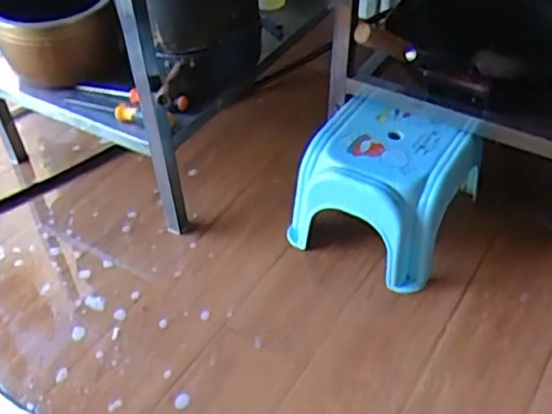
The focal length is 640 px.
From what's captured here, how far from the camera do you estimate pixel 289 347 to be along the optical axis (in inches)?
39.11

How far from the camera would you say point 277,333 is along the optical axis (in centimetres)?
101.5

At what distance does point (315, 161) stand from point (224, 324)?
1.008 feet

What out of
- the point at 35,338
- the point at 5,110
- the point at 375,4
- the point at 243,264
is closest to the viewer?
the point at 35,338

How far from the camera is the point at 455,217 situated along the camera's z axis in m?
1.188

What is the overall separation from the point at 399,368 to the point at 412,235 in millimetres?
207

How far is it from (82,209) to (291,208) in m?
0.390

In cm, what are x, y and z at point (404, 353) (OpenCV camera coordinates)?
(19.8, 22.6, 98.7)

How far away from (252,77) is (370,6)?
584 mm

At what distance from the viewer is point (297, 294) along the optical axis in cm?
108.3

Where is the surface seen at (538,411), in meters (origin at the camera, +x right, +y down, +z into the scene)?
(0.369, 0.287, 0.904)

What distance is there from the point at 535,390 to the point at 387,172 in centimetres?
38.5

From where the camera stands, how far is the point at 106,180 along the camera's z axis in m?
1.254

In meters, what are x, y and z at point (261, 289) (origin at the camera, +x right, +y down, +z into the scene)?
(-0.025, 0.140, 1.081)

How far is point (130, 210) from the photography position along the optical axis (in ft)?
3.942

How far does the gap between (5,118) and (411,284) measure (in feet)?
2.910

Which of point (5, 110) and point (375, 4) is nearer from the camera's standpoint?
point (5, 110)

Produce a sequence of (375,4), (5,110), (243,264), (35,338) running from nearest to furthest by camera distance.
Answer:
(35,338)
(243,264)
(5,110)
(375,4)

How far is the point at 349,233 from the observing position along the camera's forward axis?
1150 mm

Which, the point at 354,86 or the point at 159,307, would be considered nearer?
the point at 159,307

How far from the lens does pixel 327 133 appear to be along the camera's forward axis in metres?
1.105

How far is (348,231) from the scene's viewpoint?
1.150 m
